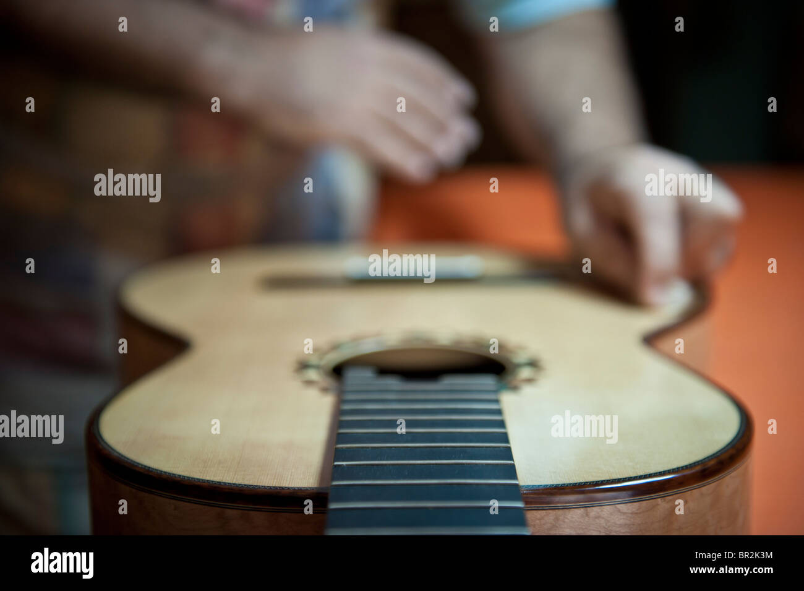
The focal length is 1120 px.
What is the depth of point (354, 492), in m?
0.41
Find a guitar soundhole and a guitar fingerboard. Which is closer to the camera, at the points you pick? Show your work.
Guitar soundhole: pixel (420, 359), depth: about 58.2 cm
Guitar fingerboard: pixel (422, 458), depth: about 43.7 cm
Depths: 43.7 < 58.2
Answer: guitar fingerboard
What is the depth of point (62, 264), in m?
0.74
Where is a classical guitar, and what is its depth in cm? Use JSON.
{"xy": [405, 400], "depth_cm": 49.0}
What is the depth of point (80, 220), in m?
0.73
